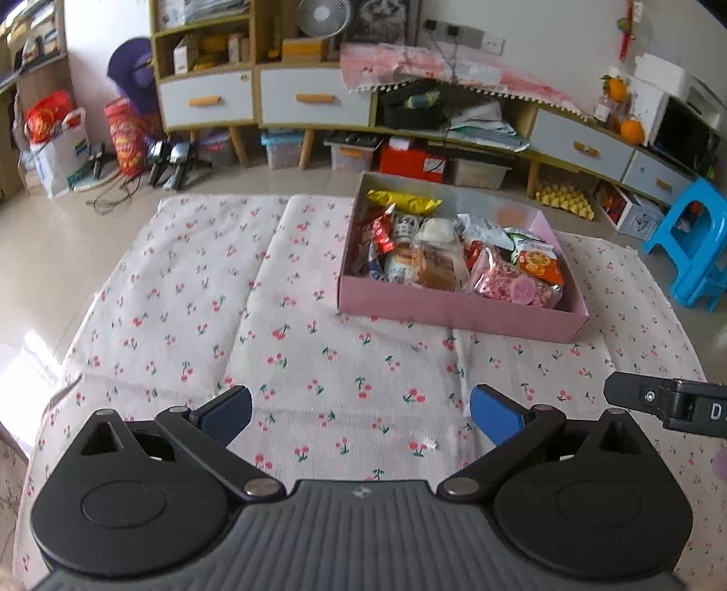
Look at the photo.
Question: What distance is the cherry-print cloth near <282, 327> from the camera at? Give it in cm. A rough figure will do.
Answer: Close to 29 cm.

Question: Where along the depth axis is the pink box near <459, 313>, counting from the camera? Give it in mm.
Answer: Approximately 287 mm.

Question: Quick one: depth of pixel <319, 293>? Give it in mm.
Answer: That's 318 mm.

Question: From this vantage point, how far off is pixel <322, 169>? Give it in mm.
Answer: It's 1132 mm away.

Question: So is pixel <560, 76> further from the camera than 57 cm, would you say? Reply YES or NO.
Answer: YES.

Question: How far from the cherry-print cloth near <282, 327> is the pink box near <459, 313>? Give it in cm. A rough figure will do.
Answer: About 15 cm apart.

